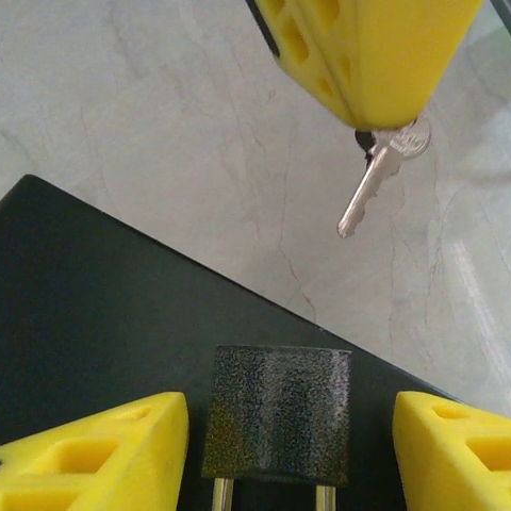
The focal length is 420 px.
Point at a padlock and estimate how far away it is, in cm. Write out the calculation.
Position in the image: (278, 409)
Endpoints: (206, 427), (348, 429)
Span in the image = √((348 - 206)² + (429 - 427)²) = 142 px
True span ≈ 3.0 cm
Depth = focal length × true span / span in the image = 420 × 3.0 / 142 = 8.9 cm
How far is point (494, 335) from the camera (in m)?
0.28
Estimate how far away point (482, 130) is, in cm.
33.8
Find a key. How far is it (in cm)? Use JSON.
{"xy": [379, 171], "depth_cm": 9.9}
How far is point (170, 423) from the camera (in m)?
0.08
